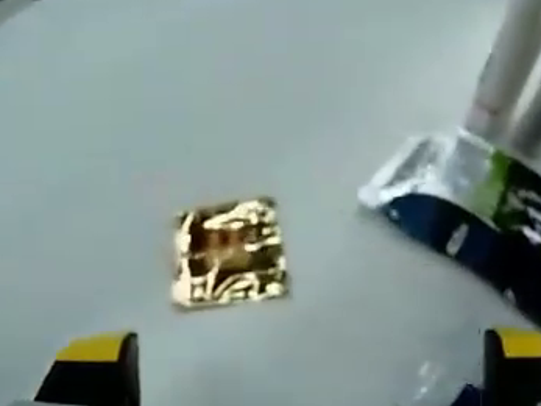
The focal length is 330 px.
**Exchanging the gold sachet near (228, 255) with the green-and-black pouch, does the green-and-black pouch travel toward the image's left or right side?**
left

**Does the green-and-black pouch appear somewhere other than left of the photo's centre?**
yes

